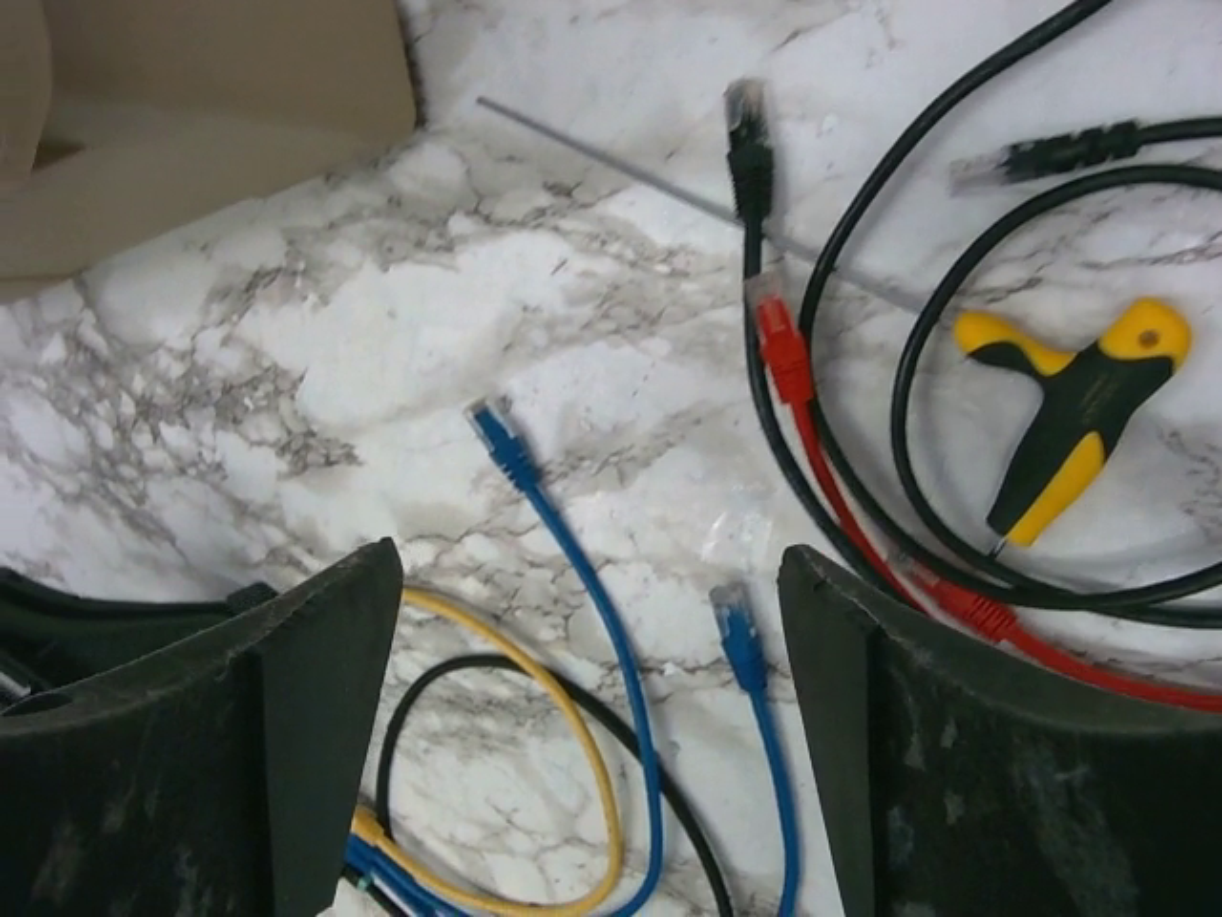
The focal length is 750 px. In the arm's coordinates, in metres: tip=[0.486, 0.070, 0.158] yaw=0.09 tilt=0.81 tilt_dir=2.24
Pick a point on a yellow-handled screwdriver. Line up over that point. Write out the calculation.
Yellow-handled screwdriver: at (1100, 383)
Spot straight below the gripper: (787, 448)
Gap right in the picture: about 0.089 m
Gap up in the picture: about 0.027 m
Picture right, in the arm's axes = (cos(yaw), sin(yaw)) = (cos(0.09), sin(0.09)) = (0.996, 0.090)
Picture up, in the arm's axes = (-sin(yaw), cos(yaw)) = (-0.090, 0.996)
Move = gap right * picture right + gap up * picture up = 0.089 * (0.996, 0.090) + 0.027 * (-0.090, 0.996) = (0.086, 0.035) m
Goal = tip + move = (0.486, 0.070) + (0.086, 0.035) = (0.572, 0.105) m
Distance to move = sqrt(0.086^2 + 0.035^2) = 0.093 m
Lined up before moving (within 0.02 m)? 0.093 >= 0.02, so no
